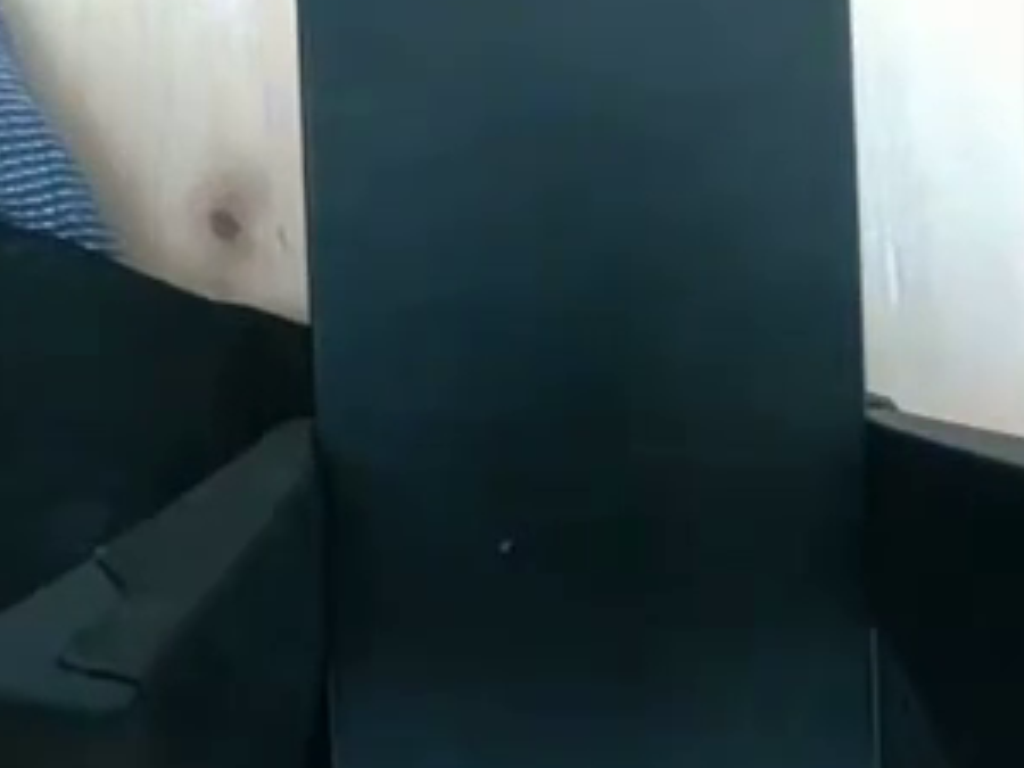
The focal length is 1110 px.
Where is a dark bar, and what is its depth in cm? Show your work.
Pixel: (575, 69)
Endpoints: (319, 347), (858, 325)
Apparent size = √((858 - 319)² + (347 - 325)²) = 539 px
True size ≈ 4.7 cm
Distance from the camera = focal length · true size / apparent size = 1110 · 4.7 / 539 = 9.7 cm
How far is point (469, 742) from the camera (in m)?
0.098
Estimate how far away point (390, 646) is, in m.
0.098
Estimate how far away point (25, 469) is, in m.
0.117
